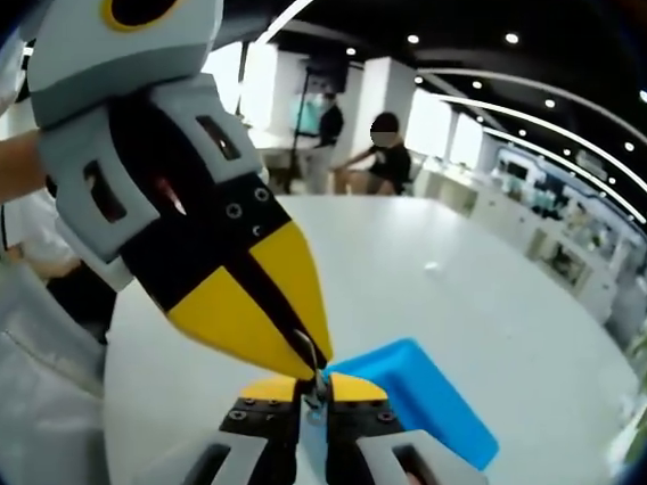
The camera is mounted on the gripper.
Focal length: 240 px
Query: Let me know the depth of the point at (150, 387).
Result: 174 mm
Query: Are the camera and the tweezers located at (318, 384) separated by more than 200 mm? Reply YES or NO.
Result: NO
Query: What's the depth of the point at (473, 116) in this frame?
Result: 4140 mm
